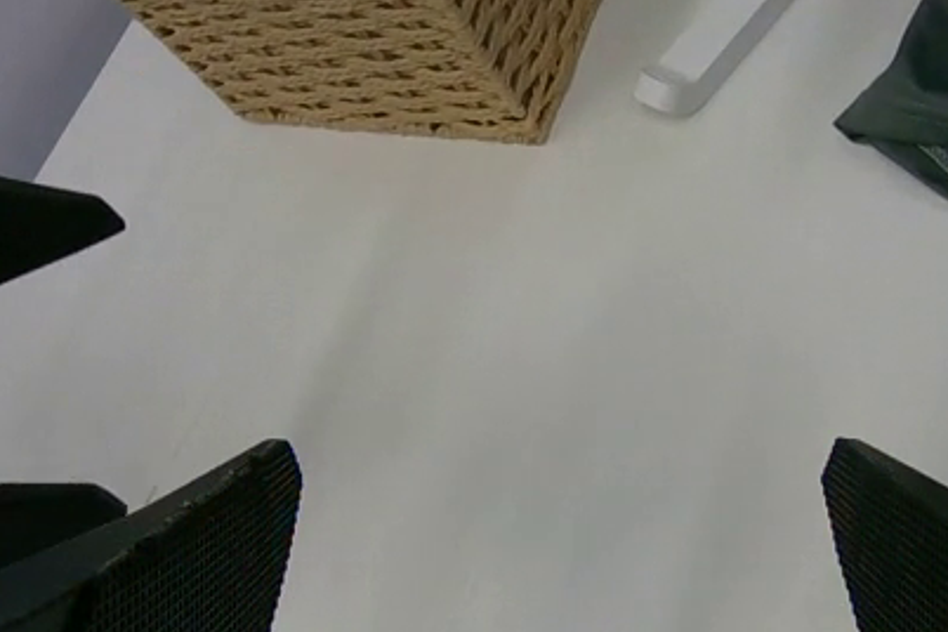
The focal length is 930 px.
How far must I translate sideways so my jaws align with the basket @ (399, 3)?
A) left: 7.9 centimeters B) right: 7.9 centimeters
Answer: A)
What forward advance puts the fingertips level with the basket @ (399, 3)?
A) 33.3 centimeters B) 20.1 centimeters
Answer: A)
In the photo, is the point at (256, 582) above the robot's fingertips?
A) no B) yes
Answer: A)
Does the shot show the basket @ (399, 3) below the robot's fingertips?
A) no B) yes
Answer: A)
